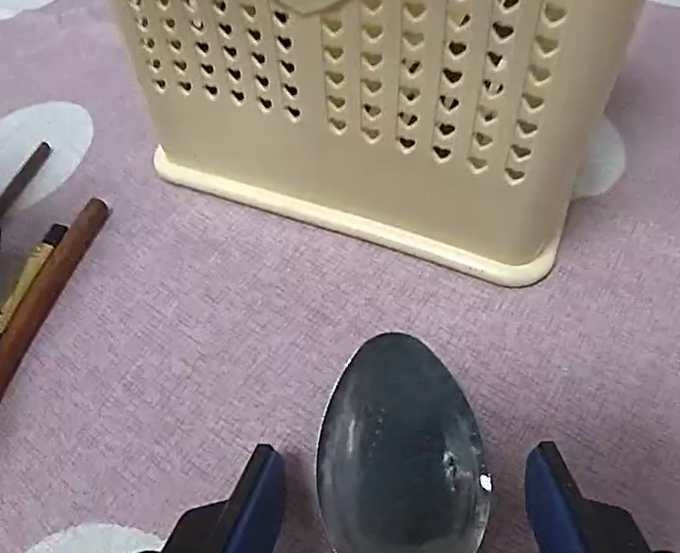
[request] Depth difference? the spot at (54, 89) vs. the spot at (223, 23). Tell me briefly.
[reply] It's 0.102 meters deeper.
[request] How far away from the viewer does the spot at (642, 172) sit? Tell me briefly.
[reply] Estimated at 0.184 meters.
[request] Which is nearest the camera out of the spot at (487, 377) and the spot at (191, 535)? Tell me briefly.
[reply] The spot at (191, 535) is nearer.
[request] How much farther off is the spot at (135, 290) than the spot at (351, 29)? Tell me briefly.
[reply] 0.047 meters farther.
